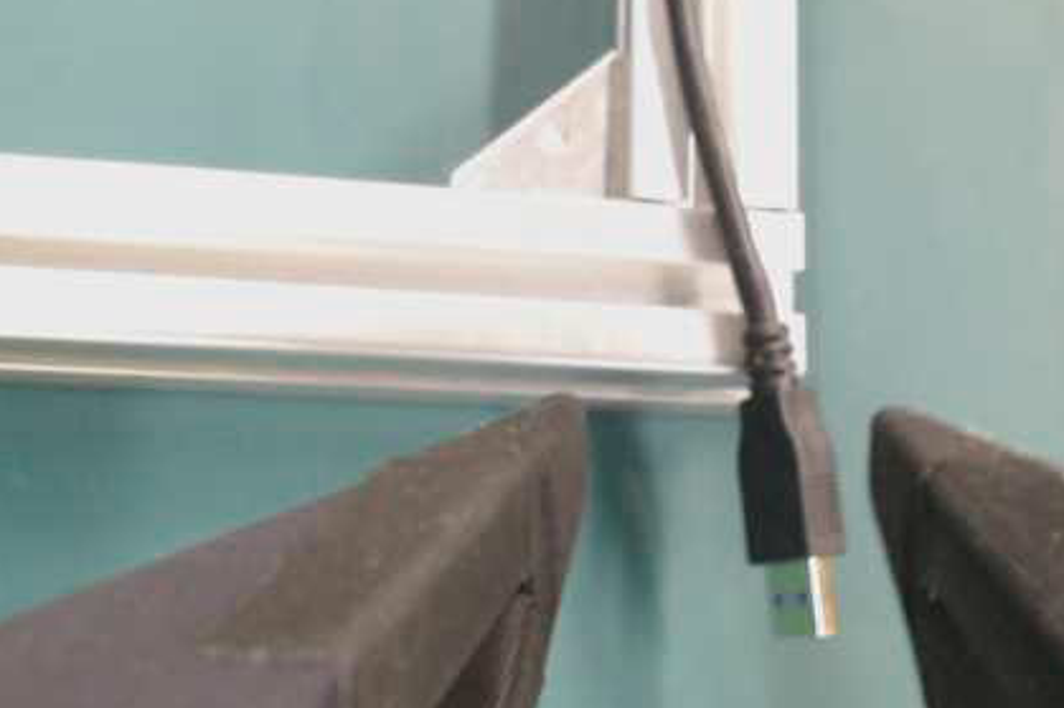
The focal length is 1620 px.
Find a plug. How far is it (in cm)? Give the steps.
Position in the image: (788, 455)
Endpoints: (778, 379), (805, 634)
Span in the image = √((805 − 778)² + (634 − 379)²) = 256 px
Physical span ≈ 4.2 cm
Distance = focal length × physical span ÷ span in the image = 1620 × 4.2 ÷ 256 = 26.6 cm
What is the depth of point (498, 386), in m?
0.278
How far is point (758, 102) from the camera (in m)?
0.283
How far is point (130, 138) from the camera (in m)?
0.290
